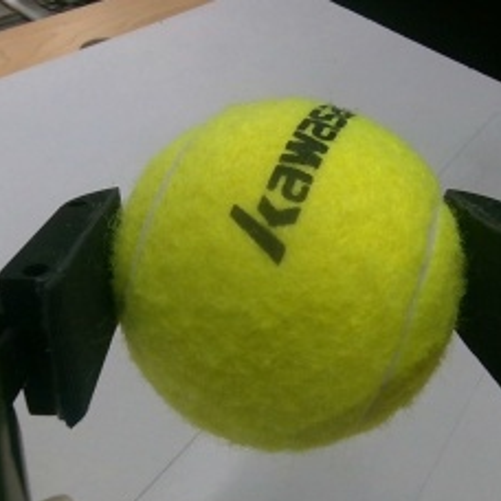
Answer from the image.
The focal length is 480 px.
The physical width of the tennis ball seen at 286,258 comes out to 7cm.
